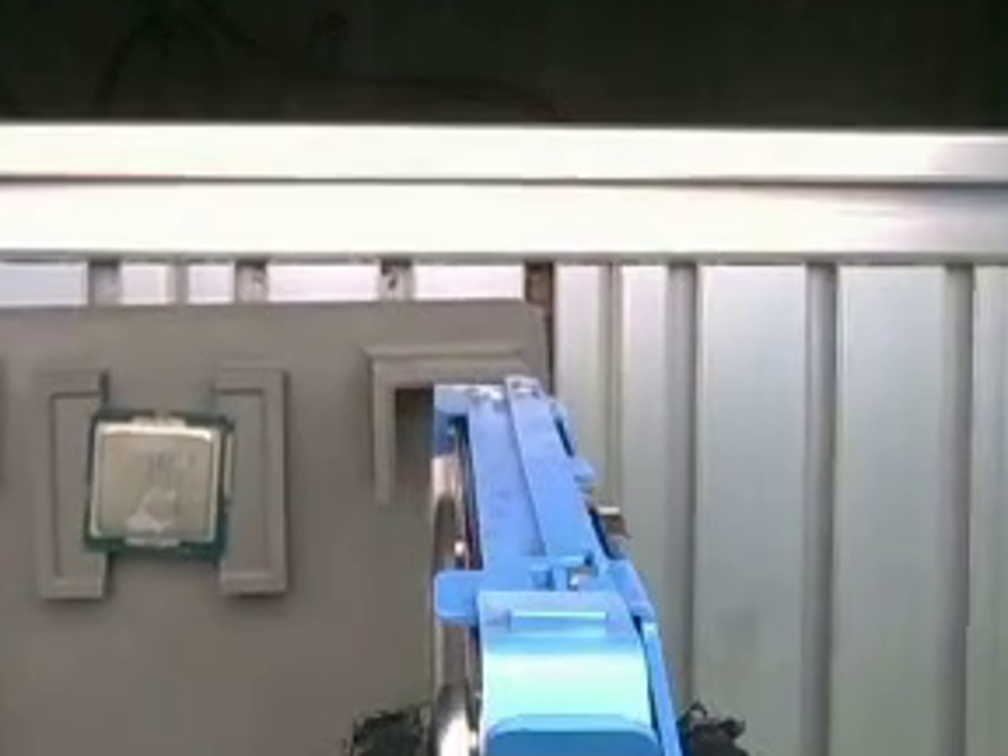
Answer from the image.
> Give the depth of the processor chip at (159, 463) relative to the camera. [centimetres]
Relative to the camera, the processor chip at (159, 463) sits at a depth of 35.6 cm.
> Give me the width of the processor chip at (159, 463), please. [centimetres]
The span of the processor chip at (159, 463) from edge to edge is 3.4 cm.
